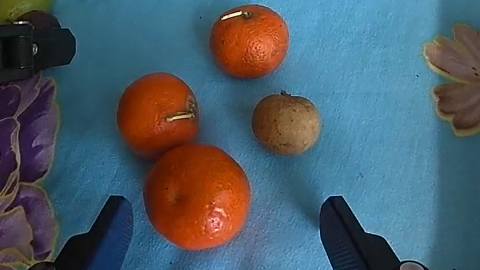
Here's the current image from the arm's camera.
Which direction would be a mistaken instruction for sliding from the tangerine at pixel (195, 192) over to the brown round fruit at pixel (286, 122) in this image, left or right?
left
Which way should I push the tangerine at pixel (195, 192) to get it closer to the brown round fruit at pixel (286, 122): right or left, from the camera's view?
right
